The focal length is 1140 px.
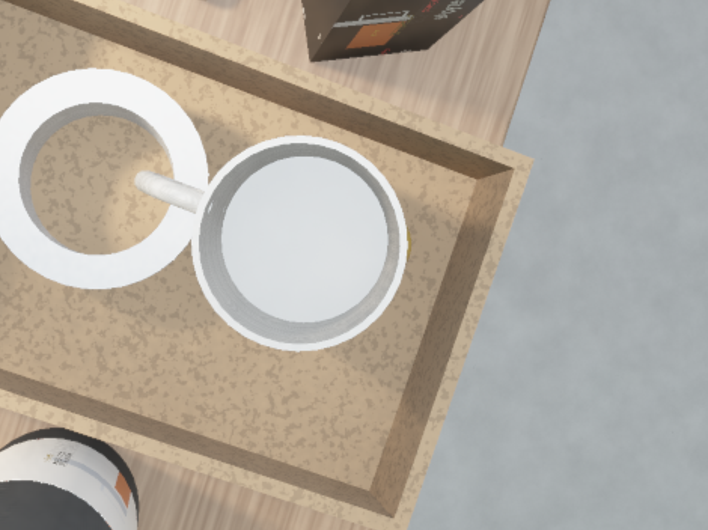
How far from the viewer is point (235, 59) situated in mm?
550

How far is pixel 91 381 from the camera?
0.609 metres

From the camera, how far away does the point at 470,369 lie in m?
1.566

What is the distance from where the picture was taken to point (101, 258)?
0.563m

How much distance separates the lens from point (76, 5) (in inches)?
21.59

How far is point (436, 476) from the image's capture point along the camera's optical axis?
155.8cm

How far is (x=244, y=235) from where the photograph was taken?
0.585 m

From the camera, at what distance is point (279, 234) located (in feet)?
1.919

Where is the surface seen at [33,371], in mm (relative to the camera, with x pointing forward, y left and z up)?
(604, 170, -56)

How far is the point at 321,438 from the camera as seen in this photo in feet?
2.062

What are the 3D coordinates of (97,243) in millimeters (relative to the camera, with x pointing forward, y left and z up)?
(610, 138, 12)
